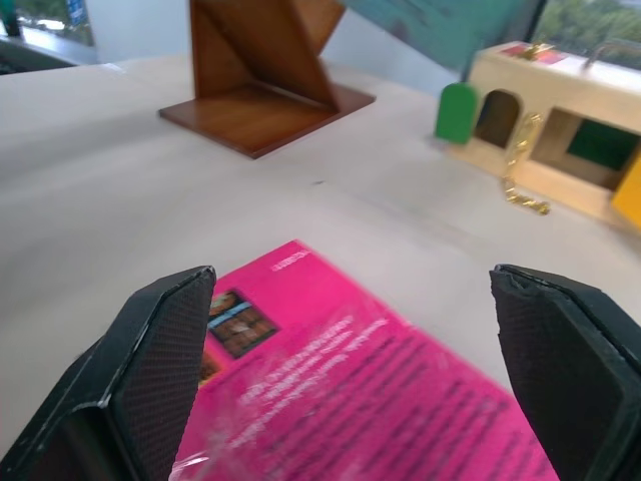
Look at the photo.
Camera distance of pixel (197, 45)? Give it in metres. ~0.478 m
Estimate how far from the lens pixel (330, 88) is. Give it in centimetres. ~49.1 cm
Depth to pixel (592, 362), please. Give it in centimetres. ~6.3 cm
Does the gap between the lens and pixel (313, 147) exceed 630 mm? no
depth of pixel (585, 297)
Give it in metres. ~0.073 m
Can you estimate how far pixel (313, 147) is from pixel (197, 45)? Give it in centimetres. ~19.1 cm
